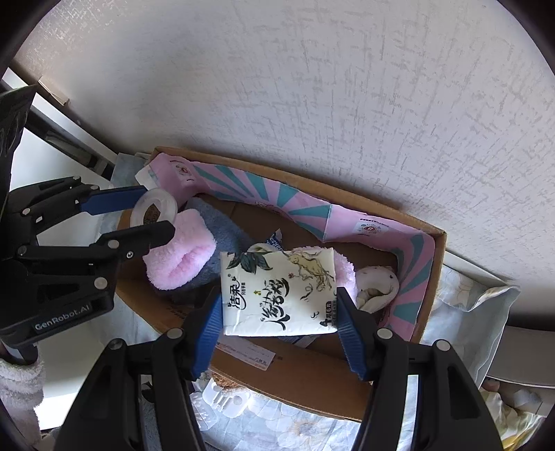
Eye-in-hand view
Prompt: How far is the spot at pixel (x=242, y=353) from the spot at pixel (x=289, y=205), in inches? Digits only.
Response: 6.0

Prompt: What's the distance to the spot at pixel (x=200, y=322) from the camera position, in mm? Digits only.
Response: 84

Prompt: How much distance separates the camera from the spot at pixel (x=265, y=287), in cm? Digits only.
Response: 11.2

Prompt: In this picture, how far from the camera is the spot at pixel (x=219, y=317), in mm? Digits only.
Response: 102

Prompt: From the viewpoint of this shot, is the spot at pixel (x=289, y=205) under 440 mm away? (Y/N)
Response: Y

